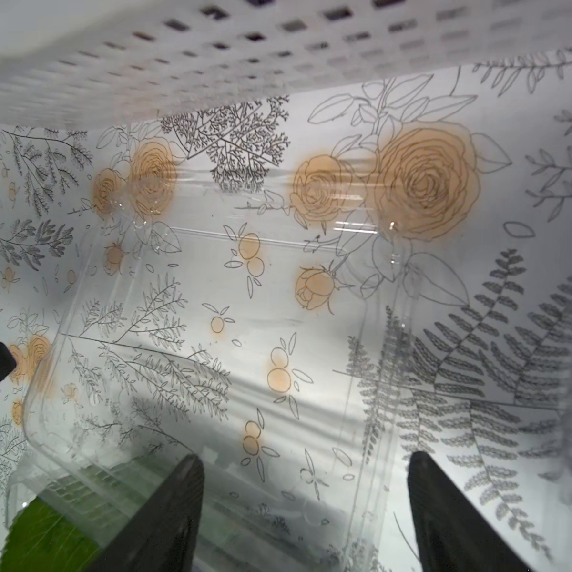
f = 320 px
lateral gap to the green leaf at (45, 543):
Left by 11 cm.
Fingers up or down in cam image for the green leaf at (45, 543):
Down.
the green leaf at (45, 543) depth from viewpoint:
14 cm.
